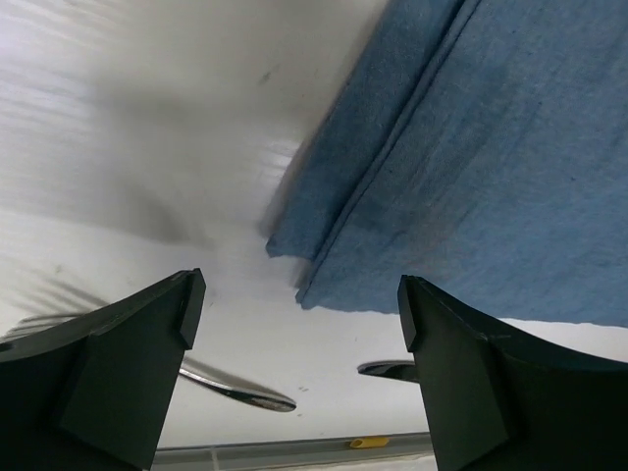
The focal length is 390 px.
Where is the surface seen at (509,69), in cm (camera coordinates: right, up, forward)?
(6.8, 5.9, 13.2)

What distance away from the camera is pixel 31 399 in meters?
0.066

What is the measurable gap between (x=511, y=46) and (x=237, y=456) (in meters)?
0.338

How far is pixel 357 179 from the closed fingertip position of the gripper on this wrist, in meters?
0.046

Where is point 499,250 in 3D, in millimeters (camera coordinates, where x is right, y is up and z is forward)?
(98, -6, 202)

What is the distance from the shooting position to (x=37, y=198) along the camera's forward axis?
0.419ft

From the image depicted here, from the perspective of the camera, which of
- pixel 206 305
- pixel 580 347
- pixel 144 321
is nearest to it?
pixel 144 321

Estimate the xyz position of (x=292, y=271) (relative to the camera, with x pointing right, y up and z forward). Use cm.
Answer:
(-1.0, -1.5, 17.9)

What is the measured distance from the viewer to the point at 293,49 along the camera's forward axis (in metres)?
0.115

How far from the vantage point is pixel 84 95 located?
110 millimetres

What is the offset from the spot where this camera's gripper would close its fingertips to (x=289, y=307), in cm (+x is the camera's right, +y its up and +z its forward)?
(-0.6, -1.9, 4.9)

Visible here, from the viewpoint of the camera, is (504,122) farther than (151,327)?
Yes

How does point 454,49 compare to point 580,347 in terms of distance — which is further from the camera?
point 580,347

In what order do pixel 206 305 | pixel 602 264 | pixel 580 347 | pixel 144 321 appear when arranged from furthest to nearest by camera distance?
pixel 580 347 → pixel 602 264 → pixel 206 305 → pixel 144 321

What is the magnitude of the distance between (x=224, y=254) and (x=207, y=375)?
98 mm

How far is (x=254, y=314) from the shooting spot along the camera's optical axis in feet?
0.642

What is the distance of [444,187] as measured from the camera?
0.161 meters

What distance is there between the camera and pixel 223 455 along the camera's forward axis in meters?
0.311

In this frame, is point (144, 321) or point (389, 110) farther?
point (389, 110)

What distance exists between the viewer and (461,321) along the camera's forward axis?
0.095m

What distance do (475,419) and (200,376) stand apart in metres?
0.175

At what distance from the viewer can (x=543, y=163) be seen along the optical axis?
6.54 inches

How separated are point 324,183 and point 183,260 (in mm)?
67

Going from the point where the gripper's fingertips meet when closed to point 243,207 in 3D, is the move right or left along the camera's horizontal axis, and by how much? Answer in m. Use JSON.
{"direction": "left", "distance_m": 0.021}

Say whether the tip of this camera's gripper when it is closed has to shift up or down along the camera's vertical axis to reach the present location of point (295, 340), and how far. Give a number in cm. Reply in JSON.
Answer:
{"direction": "down", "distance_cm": 4.1}

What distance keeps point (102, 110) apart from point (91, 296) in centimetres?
8.6

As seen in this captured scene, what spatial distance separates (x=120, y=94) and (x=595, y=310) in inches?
12.58
